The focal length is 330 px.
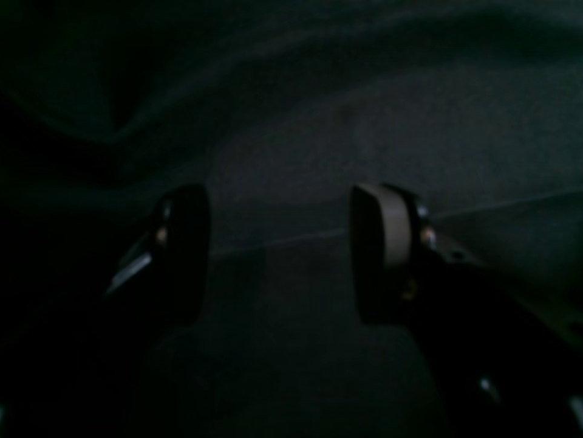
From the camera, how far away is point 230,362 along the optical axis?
208 mm

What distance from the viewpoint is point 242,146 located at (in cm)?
20.0

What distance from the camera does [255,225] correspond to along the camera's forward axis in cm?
20.4

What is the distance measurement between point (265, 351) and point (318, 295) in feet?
0.163

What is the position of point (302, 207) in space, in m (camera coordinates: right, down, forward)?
(0.007, -0.007, 0.208)

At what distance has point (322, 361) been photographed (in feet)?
0.705

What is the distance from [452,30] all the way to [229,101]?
0.497ft

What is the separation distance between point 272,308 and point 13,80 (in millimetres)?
180

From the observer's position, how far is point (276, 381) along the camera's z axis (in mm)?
213

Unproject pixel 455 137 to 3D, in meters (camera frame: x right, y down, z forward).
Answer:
(0.109, -0.054, 0.220)

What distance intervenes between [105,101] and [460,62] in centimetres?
21.7

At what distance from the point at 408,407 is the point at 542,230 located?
0.154 m

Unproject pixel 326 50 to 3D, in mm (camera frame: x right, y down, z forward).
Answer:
(21, -103, 204)

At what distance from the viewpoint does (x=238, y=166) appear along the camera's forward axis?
0.201 metres

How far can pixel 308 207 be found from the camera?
0.209 meters

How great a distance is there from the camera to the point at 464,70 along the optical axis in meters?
0.217

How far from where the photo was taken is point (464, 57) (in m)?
0.217

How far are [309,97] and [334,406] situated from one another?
200mm
